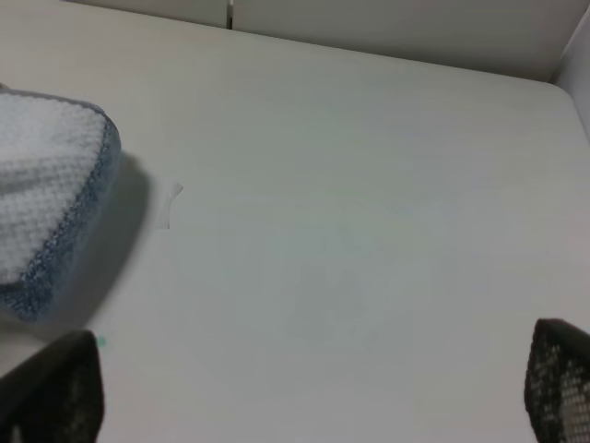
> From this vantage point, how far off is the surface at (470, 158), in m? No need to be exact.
0.57 meters
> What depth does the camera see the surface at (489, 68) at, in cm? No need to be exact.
69 centimeters
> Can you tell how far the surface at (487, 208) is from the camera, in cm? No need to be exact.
53 centimeters
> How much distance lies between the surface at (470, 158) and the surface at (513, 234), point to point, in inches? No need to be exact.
4 inches
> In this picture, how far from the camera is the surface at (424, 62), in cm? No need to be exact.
69 centimeters
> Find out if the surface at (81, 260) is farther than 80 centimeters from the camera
No
